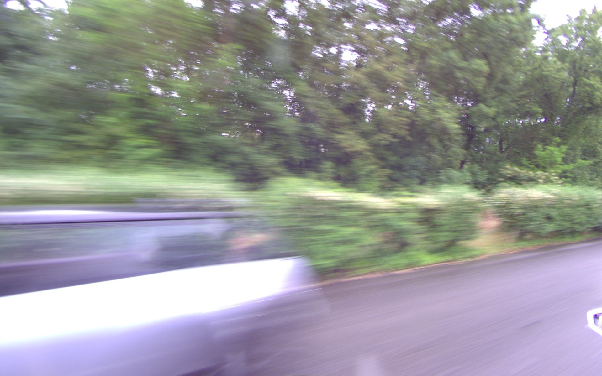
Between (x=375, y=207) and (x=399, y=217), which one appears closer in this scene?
(x=375, y=207)

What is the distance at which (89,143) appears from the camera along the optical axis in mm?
9443

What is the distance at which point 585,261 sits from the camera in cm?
699

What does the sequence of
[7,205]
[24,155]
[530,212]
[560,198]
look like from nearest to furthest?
[7,205] → [24,155] → [530,212] → [560,198]

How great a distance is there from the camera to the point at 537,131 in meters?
28.0

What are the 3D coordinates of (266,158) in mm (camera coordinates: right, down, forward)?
(-1464, -1199, 12107)

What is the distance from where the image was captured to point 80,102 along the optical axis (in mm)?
9702

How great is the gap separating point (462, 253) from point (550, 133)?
24.7 m

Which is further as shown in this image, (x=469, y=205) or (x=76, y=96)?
(x=76, y=96)

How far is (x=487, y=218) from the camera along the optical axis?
63.1 ft

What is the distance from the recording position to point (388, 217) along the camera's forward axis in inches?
248

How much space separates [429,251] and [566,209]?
22.9 feet

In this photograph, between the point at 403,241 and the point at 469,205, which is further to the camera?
the point at 469,205

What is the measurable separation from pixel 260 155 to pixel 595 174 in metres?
38.2

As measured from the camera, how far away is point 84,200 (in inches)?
146

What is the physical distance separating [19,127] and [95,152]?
1884mm

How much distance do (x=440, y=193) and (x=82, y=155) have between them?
9854 mm

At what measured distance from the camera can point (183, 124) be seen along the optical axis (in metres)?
10.2

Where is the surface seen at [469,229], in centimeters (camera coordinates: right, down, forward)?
(413, 94, 770)

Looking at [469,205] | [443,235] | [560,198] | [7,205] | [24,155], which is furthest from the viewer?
[560,198]

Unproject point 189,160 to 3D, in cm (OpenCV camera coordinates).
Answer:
(-390, -97, 1056)

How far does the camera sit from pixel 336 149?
15694 millimetres

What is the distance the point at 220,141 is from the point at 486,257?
28.7ft
